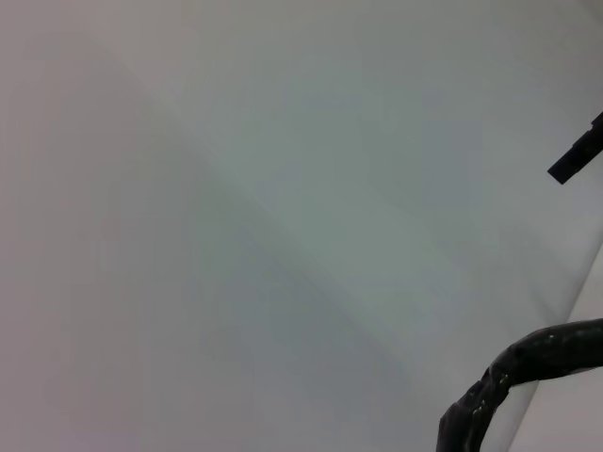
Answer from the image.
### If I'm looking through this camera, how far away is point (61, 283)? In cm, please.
34.2

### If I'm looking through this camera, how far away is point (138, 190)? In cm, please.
37.8

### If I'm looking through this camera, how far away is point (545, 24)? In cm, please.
60.8

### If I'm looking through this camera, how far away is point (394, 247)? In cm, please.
44.5

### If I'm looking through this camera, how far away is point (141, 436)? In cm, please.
33.0

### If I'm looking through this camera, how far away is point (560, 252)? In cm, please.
51.4

